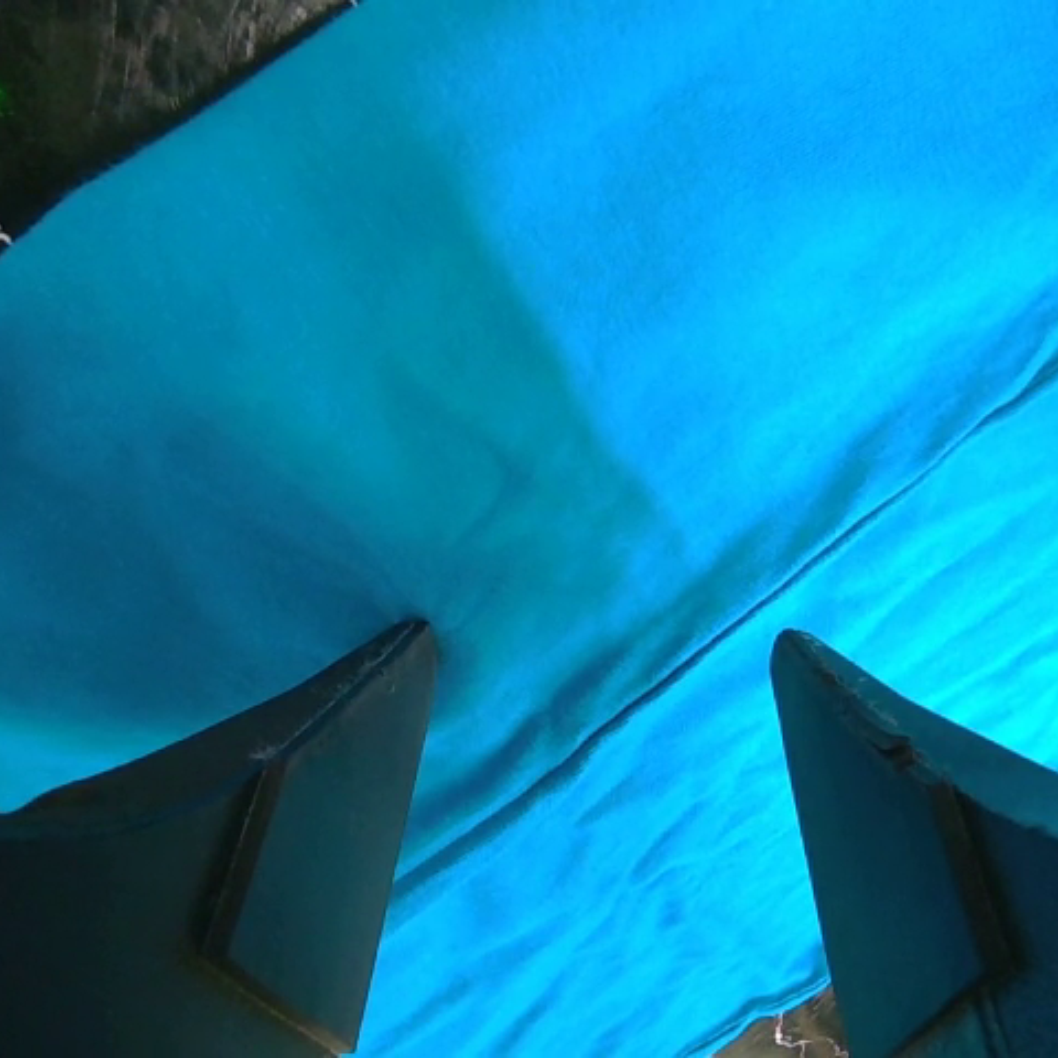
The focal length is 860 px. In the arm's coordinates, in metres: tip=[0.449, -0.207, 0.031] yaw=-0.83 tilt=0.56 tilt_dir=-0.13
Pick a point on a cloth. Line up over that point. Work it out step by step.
Cloth: at (622, 342)
Where the gripper would land: (563, 602)
Error right in the image: about 0.010 m
Error up in the image: about 0.049 m
Image right, in the arm's axes = (cos(yaw), sin(yaw)) = (cos(-0.83), sin(-0.83)) = (0.675, -0.738)
Image up, in the arm's axes = (-sin(yaw), cos(yaw)) = (0.738, 0.675)
Move = error right * image right + error up * image up = 0.010 * (0.675, -0.738) + 0.049 * (0.738, 0.675) = (0.043, 0.026) m
Target = tip + move = (0.449, -0.207) + (0.043, 0.026) = (0.492, -0.181) m
Distance to move = sqrt(0.043^2 + 0.026^2) = 0.050 m
Lined up before the move (within 0.02 m)? 0.050 >= 0.02, so no
